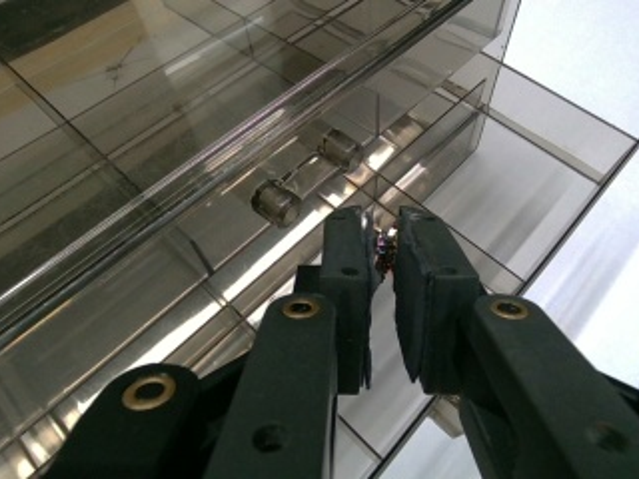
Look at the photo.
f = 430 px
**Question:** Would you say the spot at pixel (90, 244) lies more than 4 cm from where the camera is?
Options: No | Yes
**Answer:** Yes

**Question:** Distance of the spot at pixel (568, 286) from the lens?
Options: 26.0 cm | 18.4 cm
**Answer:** 18.4 cm

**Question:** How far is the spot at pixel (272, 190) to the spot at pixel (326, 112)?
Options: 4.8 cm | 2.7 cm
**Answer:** 2.7 cm

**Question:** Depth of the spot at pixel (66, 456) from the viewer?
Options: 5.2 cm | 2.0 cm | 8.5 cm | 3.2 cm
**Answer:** 5.2 cm

